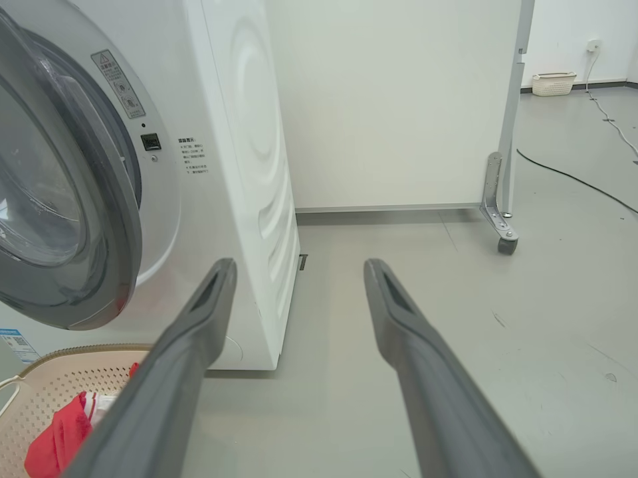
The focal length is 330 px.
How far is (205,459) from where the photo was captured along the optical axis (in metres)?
0.480

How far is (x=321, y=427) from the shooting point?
522mm

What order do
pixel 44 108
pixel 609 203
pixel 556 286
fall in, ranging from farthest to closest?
pixel 609 203 > pixel 556 286 > pixel 44 108

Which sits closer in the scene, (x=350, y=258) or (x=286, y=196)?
(x=286, y=196)

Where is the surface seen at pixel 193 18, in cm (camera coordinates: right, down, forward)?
(-12.6, -22.3, 31.3)

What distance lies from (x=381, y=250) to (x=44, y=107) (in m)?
0.821

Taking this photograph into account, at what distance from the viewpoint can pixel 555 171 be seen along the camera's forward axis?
1333mm

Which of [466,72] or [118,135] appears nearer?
[118,135]

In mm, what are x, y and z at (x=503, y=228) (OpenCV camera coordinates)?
(480, -27, 902)

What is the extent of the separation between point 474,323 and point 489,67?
0.599m

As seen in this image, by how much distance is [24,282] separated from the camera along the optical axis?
1.467 ft

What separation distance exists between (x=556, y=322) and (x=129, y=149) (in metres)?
0.818

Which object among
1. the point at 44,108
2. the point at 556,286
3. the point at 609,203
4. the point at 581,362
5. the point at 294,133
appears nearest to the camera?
the point at 44,108

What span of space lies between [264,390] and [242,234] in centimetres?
31.5

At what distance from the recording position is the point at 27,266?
0.445 metres

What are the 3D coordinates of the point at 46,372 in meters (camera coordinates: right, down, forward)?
(-0.457, 0.226, 0.495)

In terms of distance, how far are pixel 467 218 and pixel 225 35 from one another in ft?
3.009

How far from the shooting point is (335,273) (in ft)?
2.882

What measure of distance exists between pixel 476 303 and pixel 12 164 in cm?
90.2

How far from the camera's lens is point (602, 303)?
0.719m

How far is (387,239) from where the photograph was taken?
100.4 centimetres

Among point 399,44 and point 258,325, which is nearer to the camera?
point 258,325

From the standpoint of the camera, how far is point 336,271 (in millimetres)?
884
